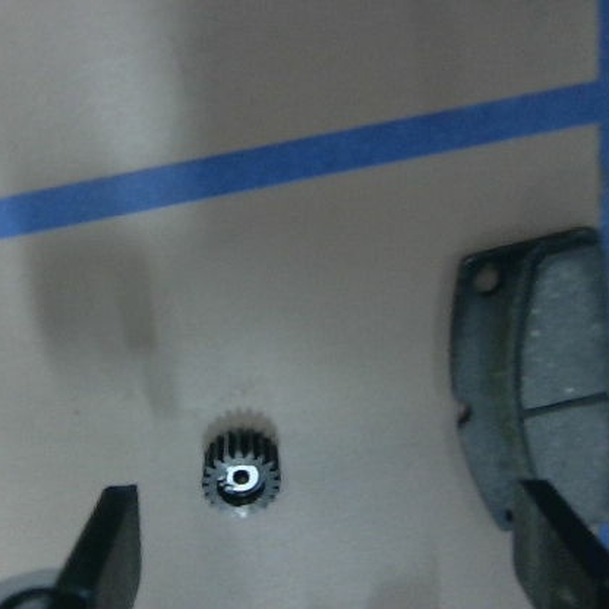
- the gear distance (gripper tips): 3.2 centimetres
